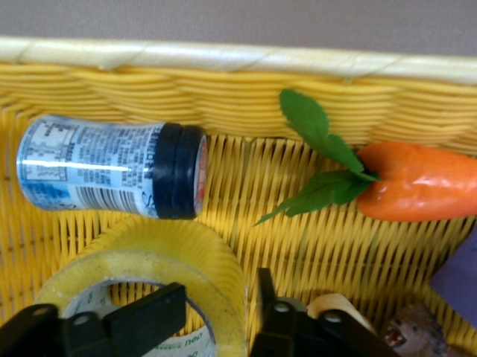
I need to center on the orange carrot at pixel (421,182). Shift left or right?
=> Right
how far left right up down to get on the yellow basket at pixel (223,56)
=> Right 0.5 cm and up 11.0 cm
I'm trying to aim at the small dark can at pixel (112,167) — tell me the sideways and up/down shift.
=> Left 4.6 cm and up 6.9 cm
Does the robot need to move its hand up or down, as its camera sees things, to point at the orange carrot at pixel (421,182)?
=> Up
